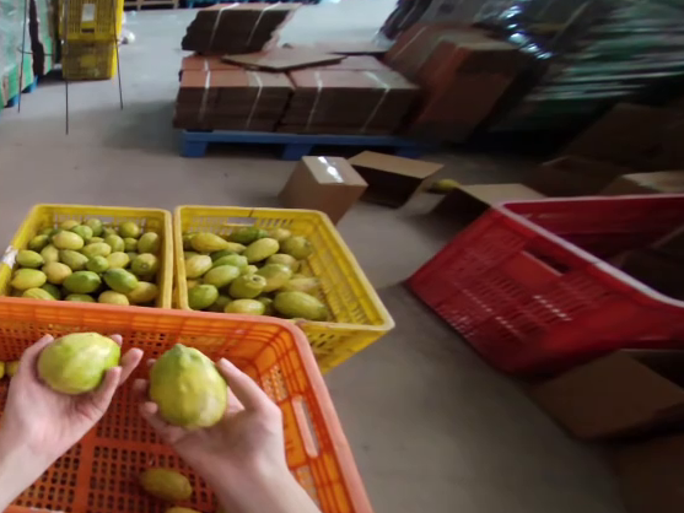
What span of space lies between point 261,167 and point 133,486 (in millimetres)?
1777

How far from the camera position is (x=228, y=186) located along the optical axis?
1787 millimetres

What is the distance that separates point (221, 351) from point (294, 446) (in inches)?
9.15

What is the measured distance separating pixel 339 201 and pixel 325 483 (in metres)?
1.255

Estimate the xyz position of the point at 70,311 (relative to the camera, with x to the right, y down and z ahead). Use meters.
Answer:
(-0.362, 0.097, 0.563)

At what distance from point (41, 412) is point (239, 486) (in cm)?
14.6

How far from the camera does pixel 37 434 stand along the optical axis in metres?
0.205

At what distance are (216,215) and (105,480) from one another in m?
0.876

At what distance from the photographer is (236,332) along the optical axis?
27.69 inches

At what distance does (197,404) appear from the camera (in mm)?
267

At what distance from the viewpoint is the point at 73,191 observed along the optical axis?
141.5 centimetres

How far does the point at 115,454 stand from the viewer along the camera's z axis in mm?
616

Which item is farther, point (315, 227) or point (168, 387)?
point (315, 227)

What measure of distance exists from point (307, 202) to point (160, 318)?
107.6 centimetres

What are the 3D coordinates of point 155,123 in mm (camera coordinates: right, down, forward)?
(-799, -967, 2164)

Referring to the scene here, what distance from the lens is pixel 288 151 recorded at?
7.009 ft

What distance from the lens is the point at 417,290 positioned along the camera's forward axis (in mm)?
1556

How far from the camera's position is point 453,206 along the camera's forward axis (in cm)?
204.5

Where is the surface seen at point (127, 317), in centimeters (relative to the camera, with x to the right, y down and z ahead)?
(-27.8, 11.5, 61.1)
